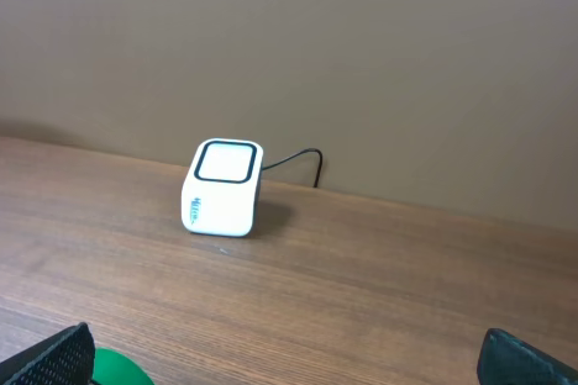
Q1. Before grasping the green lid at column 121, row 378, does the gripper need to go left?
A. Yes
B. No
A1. A.

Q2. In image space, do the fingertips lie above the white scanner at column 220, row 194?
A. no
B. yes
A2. A.

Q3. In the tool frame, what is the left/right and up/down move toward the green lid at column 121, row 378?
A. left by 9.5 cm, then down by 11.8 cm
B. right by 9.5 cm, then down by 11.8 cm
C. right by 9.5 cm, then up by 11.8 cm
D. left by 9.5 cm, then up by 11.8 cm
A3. A.

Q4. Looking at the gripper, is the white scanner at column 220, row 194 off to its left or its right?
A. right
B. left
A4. B.

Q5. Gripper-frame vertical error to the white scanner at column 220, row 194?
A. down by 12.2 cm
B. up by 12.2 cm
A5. A.

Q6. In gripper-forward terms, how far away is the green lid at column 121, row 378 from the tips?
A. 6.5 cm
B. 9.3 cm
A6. B.

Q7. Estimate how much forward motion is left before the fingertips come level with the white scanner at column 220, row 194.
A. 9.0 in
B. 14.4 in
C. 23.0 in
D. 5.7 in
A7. B.

